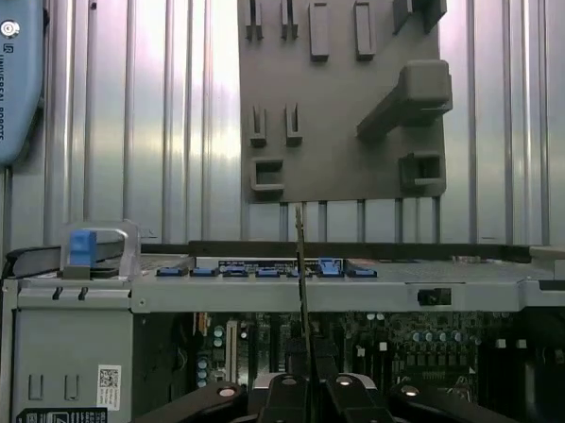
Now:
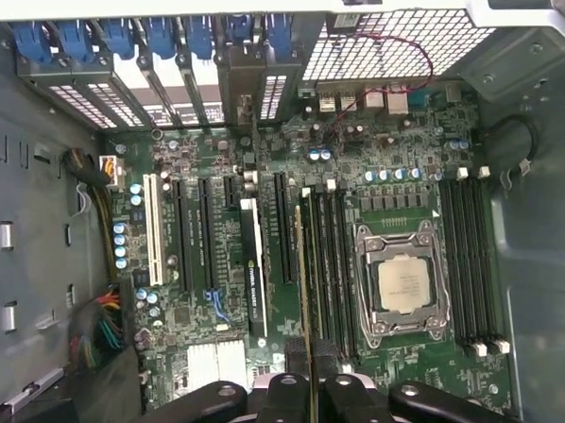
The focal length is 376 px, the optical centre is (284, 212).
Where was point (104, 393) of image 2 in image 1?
out of view
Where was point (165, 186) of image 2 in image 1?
[243, 334]
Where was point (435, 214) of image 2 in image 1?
[471, 371]
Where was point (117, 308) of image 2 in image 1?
out of view
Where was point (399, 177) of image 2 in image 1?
[443, 339]
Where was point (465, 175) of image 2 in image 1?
[503, 346]
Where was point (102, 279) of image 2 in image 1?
hidden
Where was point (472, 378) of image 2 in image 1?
out of view
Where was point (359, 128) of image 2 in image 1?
hidden
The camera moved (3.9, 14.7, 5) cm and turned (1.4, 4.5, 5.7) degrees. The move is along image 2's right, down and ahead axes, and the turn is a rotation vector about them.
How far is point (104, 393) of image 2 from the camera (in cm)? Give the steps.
Match in image 1: out of view, so can't triangulate
Depth by eye ~ 21.0 cm
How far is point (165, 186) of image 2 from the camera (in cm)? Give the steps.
Match in image 1: (243, 334)
Lens distortion: small
Without the rotation = (243, 334) rotated by (-1.4, -4.5, -5.7) degrees = (225, 351)
Parallax in y = 351 - 186 = 165 px
Pixels from centre = 351 - 212 = 139 px
Depth = (focal length * move down - pixels from centre * move ahead) / parallax = (376 * 14.7 - 139 * 5) / 165 = (5527.2 - 695) / 165 = 4832.2 / 165 = 29.3 cm
